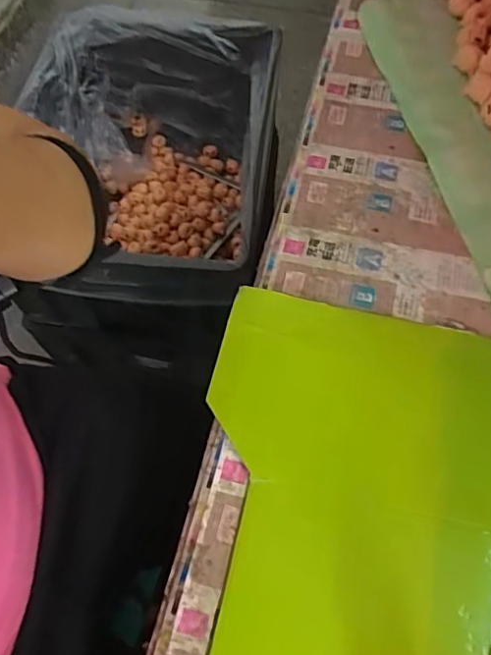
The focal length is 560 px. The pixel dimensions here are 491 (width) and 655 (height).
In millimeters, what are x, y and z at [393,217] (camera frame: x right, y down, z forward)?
(129, -96, 487)

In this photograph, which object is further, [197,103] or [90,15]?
[197,103]

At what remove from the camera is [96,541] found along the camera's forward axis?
21.18 inches

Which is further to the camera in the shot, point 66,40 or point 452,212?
point 66,40

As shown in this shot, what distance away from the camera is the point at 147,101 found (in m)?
1.18

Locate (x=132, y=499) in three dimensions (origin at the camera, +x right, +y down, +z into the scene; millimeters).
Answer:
(-112, 171, 552)

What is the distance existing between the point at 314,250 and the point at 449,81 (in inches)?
9.79

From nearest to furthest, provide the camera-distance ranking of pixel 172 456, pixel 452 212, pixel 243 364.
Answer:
pixel 243 364 < pixel 452 212 < pixel 172 456

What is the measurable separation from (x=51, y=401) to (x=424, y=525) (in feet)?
1.17

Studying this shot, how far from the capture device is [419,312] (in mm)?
441

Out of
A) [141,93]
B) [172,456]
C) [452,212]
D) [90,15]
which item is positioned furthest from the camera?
[141,93]

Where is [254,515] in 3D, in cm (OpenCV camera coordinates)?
(0.6, 12.6, 37.2)

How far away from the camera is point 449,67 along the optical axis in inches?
22.24

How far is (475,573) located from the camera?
1.136ft

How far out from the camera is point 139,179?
42.50 inches

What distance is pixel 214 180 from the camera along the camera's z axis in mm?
1124

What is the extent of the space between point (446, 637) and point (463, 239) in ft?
0.99

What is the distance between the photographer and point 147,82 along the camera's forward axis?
114.2 centimetres

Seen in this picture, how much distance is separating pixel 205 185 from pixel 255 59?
251mm

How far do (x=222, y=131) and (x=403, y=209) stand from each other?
0.80 meters

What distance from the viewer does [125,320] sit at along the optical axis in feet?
2.99

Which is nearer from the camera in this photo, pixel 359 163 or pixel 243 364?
pixel 243 364

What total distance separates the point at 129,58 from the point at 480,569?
1069 mm
